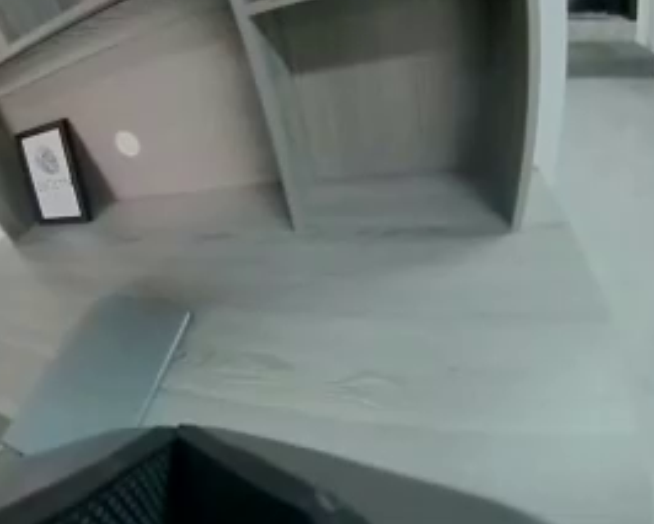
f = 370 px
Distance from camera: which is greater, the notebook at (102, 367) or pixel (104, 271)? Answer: pixel (104, 271)
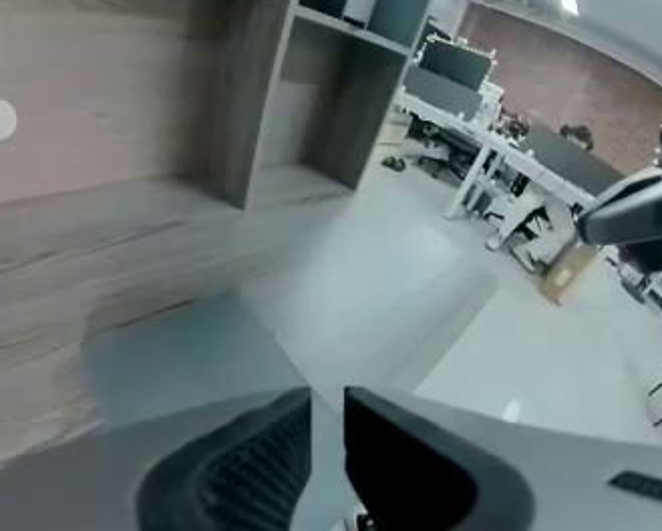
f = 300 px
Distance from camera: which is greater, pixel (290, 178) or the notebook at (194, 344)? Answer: pixel (290, 178)
